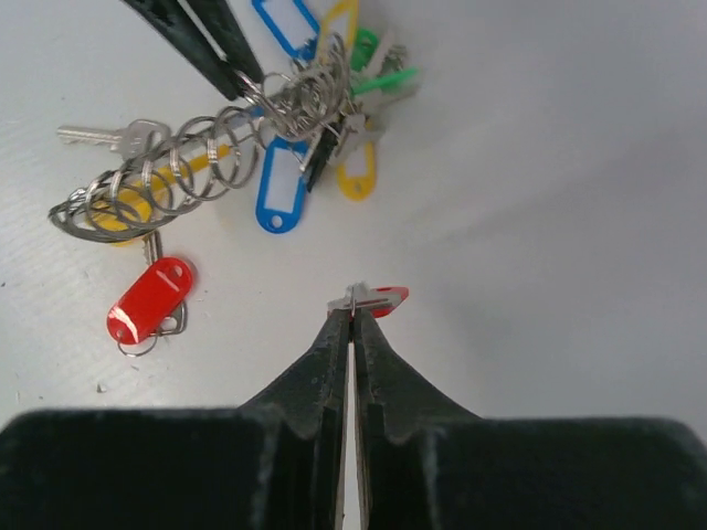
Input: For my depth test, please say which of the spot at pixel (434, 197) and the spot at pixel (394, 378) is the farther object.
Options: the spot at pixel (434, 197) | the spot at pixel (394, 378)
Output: the spot at pixel (434, 197)
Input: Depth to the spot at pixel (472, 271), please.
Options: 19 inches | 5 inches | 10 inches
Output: 10 inches
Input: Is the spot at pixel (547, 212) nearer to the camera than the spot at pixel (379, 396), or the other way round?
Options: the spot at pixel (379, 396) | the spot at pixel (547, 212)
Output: the spot at pixel (379, 396)
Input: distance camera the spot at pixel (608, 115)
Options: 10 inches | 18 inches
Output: 10 inches
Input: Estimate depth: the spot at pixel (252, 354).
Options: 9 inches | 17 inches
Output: 9 inches
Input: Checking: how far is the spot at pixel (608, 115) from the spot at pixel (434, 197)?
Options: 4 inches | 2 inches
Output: 4 inches
